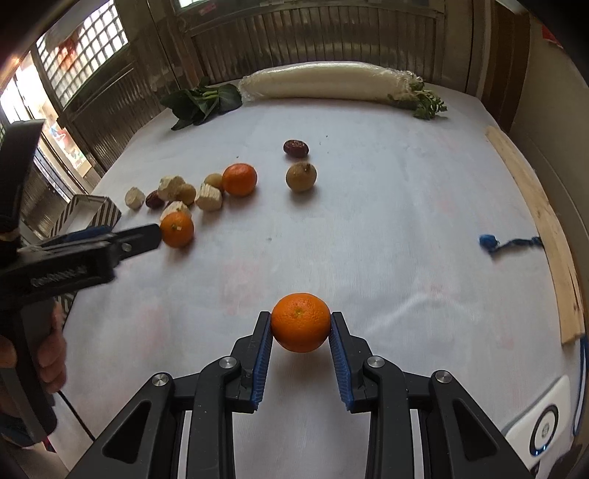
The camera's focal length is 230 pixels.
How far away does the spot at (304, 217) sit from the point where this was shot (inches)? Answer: 7.3in
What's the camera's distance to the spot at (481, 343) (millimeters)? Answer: 111mm
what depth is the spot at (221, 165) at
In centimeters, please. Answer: 24.6cm
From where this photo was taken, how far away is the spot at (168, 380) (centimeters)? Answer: 6.4cm
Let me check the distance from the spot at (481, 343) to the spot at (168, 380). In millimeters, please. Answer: 181mm
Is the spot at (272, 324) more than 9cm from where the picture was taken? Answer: Yes
